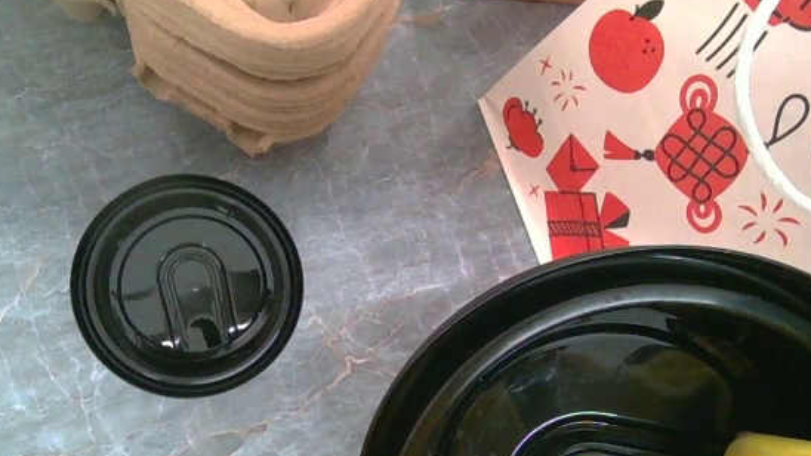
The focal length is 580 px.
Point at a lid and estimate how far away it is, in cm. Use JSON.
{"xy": [188, 267], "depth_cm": 24.8}
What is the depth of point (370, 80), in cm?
34.3
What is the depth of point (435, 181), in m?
0.34
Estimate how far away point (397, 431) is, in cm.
8.4
